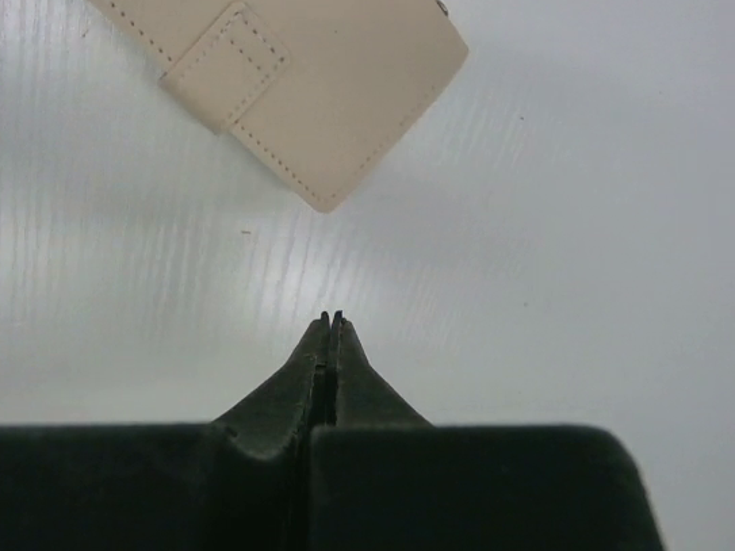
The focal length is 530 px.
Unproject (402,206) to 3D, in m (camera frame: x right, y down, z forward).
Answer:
(0.014, -0.027, 0.208)

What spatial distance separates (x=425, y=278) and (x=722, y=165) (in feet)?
0.515

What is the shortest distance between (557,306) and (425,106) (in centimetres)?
12.7

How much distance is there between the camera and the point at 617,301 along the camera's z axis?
0.266m

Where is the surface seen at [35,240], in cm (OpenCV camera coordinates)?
(-10.9, -1.2, 17.0)

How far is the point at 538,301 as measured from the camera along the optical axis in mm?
249

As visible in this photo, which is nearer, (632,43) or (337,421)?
(337,421)

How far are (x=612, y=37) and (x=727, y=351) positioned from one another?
205 mm

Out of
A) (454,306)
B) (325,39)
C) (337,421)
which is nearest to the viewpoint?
(337,421)

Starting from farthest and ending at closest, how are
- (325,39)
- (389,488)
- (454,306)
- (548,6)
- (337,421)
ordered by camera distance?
(454,306)
(548,6)
(325,39)
(337,421)
(389,488)

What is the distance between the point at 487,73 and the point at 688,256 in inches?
5.99

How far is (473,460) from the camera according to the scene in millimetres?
33

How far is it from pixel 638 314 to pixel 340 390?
0.231 meters

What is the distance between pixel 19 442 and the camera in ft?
0.110

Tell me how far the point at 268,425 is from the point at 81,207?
0.130 m

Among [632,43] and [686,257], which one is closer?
[632,43]

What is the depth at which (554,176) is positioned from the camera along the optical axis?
0.740 feet

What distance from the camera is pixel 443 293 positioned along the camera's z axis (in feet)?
0.756

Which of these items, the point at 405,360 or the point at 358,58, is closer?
the point at 358,58

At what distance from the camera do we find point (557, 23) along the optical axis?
19.9cm

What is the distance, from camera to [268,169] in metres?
0.186

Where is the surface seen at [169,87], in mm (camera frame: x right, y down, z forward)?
(-55, -52, 144)

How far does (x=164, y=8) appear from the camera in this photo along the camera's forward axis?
0.443 feet
